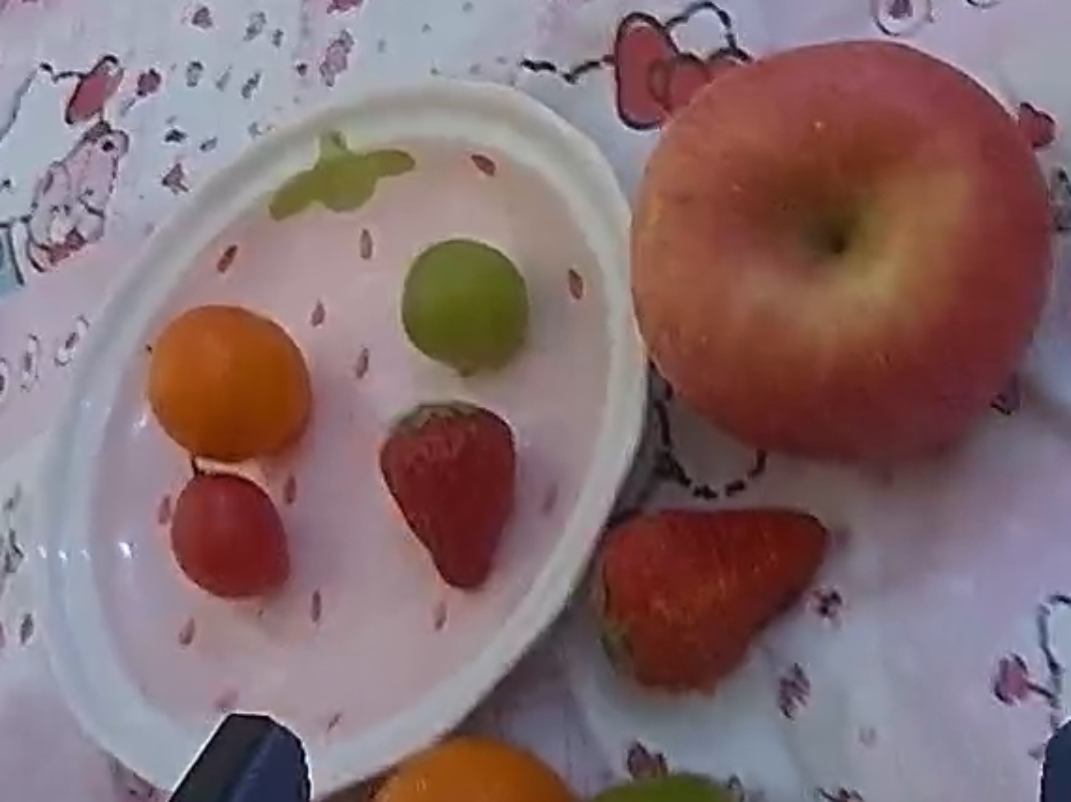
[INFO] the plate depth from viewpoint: 32.9 centimeters
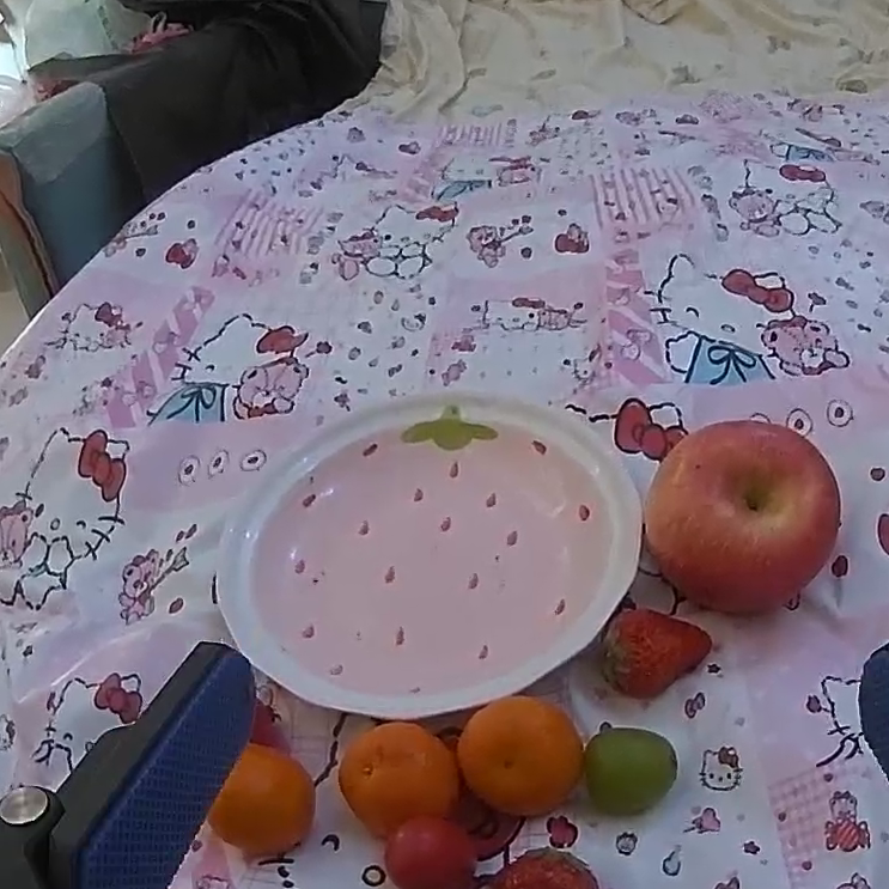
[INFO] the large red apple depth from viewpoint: 28.7 centimeters
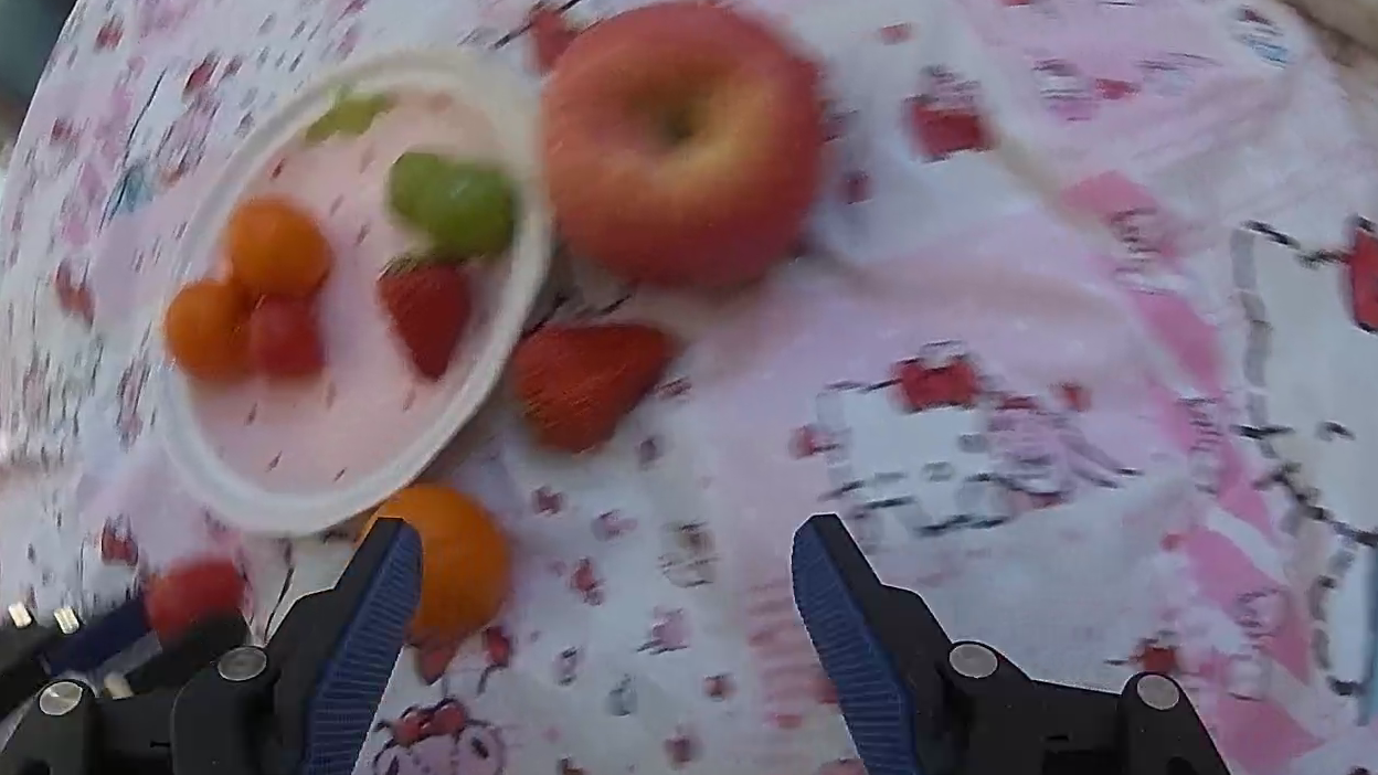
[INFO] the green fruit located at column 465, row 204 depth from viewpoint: 21.2 centimeters
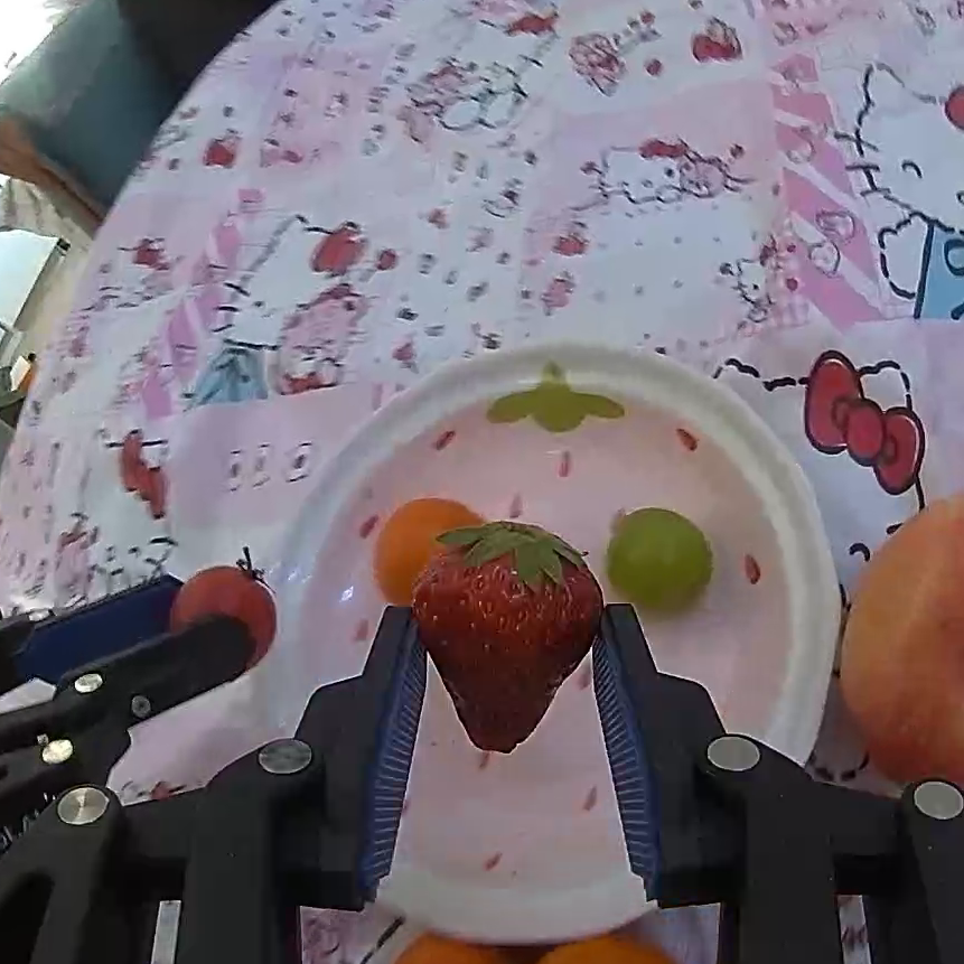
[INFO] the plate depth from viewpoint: 18.6 centimeters
